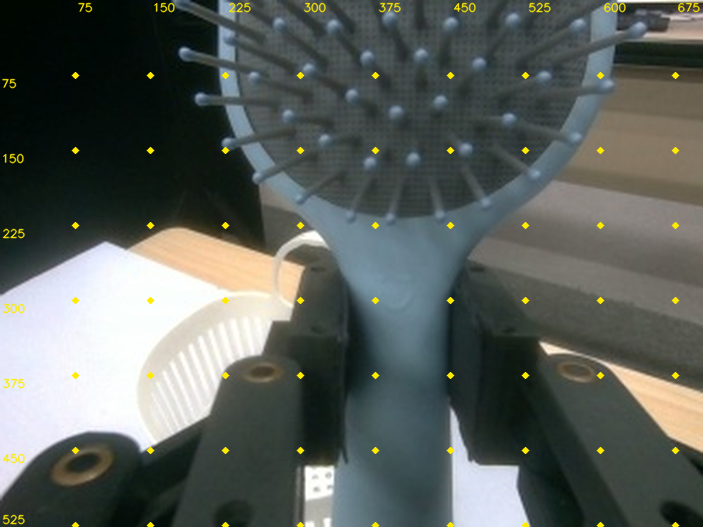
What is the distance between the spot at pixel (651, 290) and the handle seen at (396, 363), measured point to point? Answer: ~177.7 cm
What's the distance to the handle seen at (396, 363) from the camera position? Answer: ~9.1 cm
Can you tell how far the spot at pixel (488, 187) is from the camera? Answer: ~8.4 cm
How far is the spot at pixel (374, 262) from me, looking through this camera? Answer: ~8.9 cm
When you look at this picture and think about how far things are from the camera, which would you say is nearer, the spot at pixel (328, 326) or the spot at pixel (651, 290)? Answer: the spot at pixel (328, 326)
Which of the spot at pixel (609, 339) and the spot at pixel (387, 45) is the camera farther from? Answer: the spot at pixel (609, 339)
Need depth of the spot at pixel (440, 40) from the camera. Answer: ~7.7 cm
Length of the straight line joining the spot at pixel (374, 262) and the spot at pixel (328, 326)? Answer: ~1.7 cm
